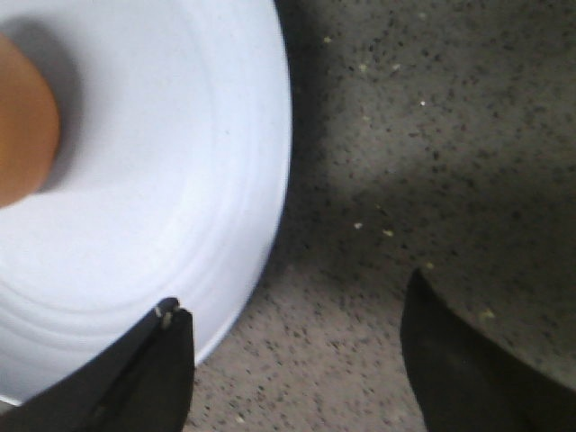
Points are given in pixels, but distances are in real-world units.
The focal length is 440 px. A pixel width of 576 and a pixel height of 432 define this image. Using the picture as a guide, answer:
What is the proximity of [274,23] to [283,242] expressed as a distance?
0.275 ft

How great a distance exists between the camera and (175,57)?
0.591 ft

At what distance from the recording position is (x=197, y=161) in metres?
0.18

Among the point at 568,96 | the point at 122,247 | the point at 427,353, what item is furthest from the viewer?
the point at 122,247

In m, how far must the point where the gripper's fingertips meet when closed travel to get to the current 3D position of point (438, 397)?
0.04

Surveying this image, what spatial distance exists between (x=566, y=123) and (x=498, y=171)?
0.086 ft

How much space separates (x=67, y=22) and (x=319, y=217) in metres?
0.14

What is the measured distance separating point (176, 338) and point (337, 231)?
8.9cm

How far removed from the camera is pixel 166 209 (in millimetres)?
191

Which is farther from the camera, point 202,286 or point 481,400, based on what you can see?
point 202,286

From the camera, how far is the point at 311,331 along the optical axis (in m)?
0.18

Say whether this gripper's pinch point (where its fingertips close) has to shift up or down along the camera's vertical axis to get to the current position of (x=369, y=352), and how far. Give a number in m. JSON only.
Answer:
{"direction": "down", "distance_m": 0.026}

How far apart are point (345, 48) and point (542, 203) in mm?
90

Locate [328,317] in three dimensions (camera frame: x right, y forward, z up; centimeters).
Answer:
(1.8, 18.0, -4.5)

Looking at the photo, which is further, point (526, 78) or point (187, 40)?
point (187, 40)

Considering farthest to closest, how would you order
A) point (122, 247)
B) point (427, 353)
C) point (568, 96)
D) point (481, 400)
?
point (122, 247)
point (568, 96)
point (427, 353)
point (481, 400)

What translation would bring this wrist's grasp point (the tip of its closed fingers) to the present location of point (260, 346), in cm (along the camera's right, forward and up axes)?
(-1.4, 7.4, -2.8)

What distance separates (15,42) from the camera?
8.12 inches

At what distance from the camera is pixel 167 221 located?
0.19 meters

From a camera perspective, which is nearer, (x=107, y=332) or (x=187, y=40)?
(x=187, y=40)

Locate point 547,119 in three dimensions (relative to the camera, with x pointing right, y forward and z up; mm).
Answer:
(90, 153, 29)

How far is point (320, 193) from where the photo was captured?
0.18 m

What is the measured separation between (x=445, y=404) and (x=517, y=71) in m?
0.12

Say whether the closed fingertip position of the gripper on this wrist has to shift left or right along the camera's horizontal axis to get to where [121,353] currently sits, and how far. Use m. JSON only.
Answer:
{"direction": "left", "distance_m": 0.034}

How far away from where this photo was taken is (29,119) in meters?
0.17

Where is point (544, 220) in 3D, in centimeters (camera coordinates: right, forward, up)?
(9.0, 15.5, -0.5)

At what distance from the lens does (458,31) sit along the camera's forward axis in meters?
0.16
